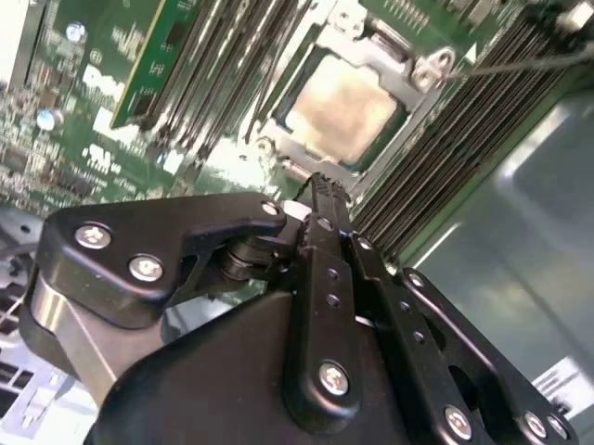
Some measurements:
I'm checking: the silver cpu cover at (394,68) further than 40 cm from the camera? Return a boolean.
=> false
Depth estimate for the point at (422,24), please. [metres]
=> about 0.165 m
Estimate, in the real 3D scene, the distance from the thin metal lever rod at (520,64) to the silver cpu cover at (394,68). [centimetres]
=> about 6.1 cm
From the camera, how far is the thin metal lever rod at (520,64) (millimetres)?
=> about 172 mm
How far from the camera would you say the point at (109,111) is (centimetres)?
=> about 18.2 cm
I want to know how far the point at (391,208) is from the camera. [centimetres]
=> about 20.9 cm
